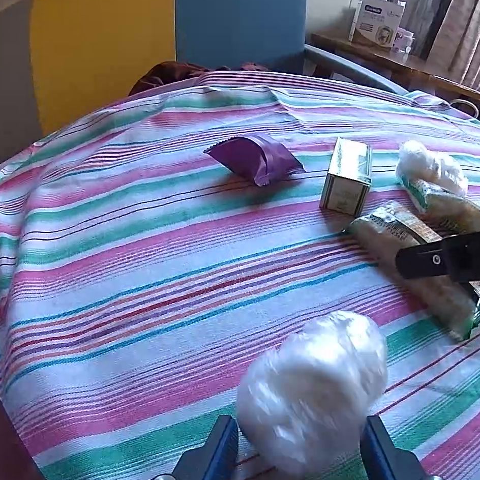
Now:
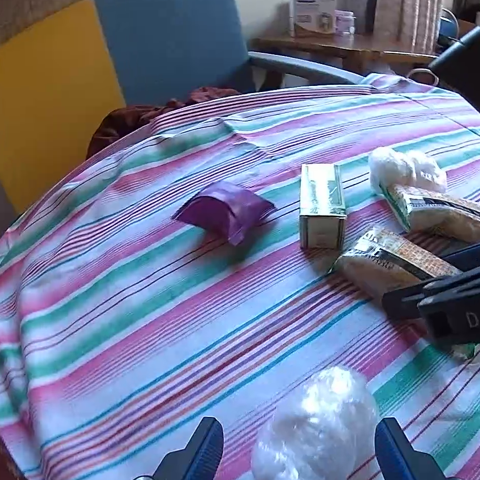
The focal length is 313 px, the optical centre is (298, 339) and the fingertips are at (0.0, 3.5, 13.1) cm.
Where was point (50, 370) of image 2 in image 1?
[42, 260]
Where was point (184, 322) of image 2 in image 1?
[191, 241]
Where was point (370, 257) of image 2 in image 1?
[385, 224]
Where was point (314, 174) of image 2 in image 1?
[347, 147]
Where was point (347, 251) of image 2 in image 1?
[363, 216]
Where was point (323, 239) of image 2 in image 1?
[344, 203]
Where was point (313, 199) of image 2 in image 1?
[342, 166]
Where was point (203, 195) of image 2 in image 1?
[241, 137]
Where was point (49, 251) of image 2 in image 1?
[74, 161]
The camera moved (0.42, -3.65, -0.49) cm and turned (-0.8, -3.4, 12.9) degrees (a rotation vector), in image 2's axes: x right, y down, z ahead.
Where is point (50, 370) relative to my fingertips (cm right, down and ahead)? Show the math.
Same point in image 1: (42, 260)
Lens distortion: too large to triangulate
Depth ≈ 15.8 cm
Right of the camera ≈ -16.4 cm
Down from the camera ≈ 2.1 cm
Offset = (right, down, depth) - fingertips = (-16.4, 2.1, 15.8) - (0.0, 3.5, 13.1) = (-16.4, -1.4, 2.7) cm
Between the fingers? no
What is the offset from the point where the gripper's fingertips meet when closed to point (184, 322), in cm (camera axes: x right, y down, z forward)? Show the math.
Same point in image 1: (191, 241)
Lens distortion: too large to triangulate
Depth ≈ 18.2 cm
Right of the camera ≈ -6.9 cm
Down from the camera ≈ -1.0 cm
Offset = (right, down, depth) - fingertips = (-6.9, -1.0, 18.2) - (0.0, 3.5, 13.1) = (-6.9, -4.5, 5.1) cm
Between the fingers? no
